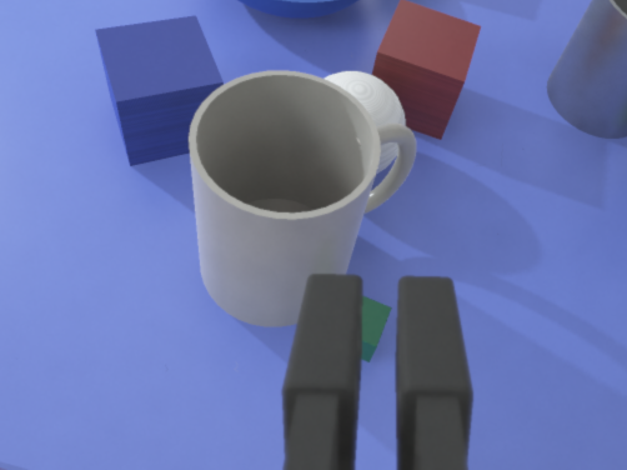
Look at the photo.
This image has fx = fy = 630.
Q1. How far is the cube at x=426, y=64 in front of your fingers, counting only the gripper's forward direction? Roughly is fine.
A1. about 289 millimetres

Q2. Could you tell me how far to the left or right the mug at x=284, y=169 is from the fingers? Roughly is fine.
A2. left: 58 millimetres

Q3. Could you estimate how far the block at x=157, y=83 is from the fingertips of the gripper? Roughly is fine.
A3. about 267 millimetres

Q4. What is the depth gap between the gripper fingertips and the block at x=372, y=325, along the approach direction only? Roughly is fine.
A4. about 167 millimetres

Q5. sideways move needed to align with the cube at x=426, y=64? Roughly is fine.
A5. right: 25 millimetres

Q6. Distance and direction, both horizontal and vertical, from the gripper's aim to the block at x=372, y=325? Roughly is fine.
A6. left: 6 millimetres, down: 118 millimetres

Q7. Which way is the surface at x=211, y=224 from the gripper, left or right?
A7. left

